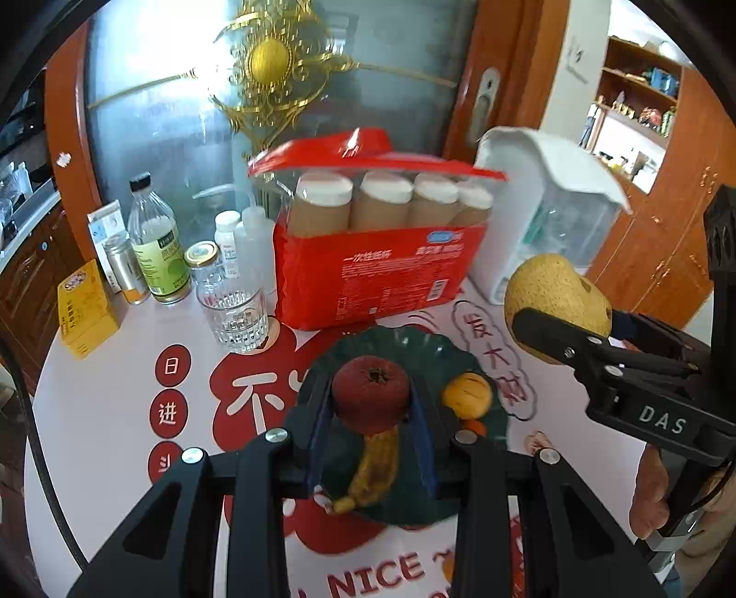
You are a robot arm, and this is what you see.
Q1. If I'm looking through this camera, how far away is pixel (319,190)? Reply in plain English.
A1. The camera is separated from pixel (319,190) by 23.8 centimeters.

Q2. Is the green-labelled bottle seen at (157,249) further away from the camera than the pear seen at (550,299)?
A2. yes

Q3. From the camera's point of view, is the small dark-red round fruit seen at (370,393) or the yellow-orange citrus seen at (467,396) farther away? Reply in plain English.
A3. Between the yellow-orange citrus seen at (467,396) and the small dark-red round fruit seen at (370,393), the object deeper in the scene is the yellow-orange citrus.

